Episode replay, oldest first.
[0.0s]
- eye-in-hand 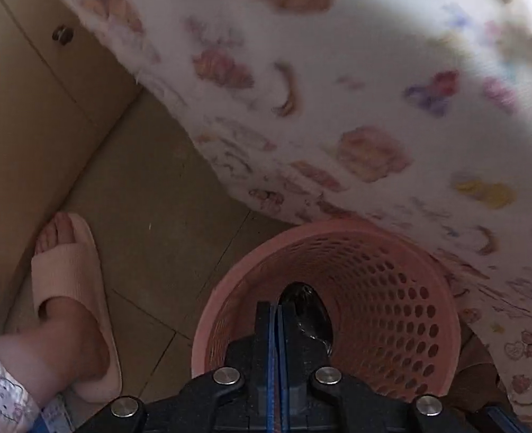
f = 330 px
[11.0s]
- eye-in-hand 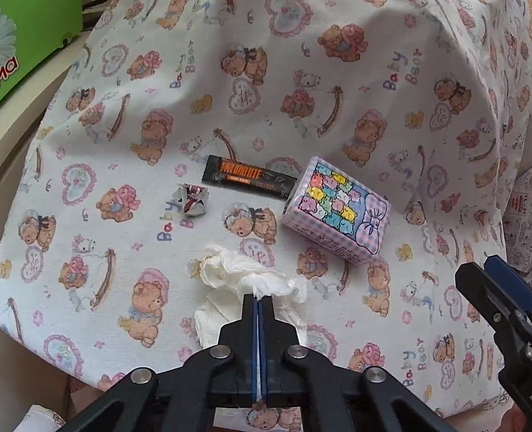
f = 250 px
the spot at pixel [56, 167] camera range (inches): 6
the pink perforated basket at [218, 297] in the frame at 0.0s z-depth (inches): 9
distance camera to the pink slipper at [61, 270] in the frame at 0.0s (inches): 14
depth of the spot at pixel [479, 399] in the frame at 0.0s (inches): 14
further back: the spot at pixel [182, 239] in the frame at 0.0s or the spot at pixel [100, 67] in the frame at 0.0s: spot at pixel [182, 239] in the frame at 0.0s
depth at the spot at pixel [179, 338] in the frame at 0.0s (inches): 17
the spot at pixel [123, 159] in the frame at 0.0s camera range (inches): 18
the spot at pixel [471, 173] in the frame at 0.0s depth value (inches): 3
